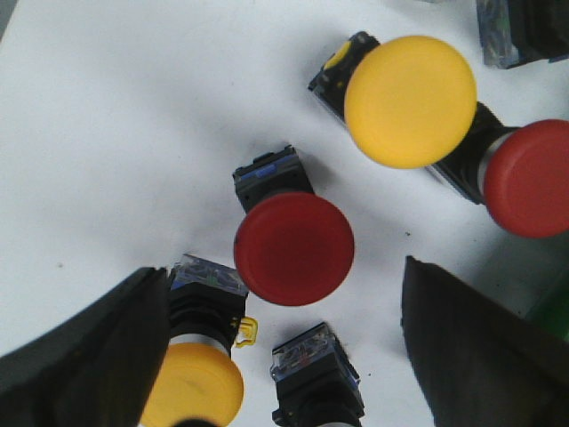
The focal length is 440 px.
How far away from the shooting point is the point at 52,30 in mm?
182

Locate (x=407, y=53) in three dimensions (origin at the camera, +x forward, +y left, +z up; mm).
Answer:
(123, -34, 40)

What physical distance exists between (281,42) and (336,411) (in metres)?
0.160

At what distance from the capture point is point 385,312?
0.237 metres

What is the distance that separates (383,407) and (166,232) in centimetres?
16.1

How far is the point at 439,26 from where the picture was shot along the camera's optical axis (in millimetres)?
195

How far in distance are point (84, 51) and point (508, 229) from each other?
176 millimetres

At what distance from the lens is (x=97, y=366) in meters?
0.076

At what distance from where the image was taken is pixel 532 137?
134mm

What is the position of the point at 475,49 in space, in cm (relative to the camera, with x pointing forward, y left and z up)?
(20.0, -8.6, 6.6)

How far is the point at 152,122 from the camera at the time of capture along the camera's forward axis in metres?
0.195

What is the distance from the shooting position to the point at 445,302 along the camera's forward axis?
0.095 meters

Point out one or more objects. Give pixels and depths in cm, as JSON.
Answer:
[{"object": "white desk", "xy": [116, 134], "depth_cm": 19.6}, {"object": "red button", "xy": [293, 247], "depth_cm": 13.6}]

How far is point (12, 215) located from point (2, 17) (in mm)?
85

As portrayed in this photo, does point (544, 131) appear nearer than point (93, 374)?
No

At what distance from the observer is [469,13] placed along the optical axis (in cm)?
19.5

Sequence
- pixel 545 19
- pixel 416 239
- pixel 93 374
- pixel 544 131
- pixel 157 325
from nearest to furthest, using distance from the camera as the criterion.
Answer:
pixel 93 374, pixel 157 325, pixel 544 131, pixel 545 19, pixel 416 239

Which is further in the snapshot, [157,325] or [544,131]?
[544,131]
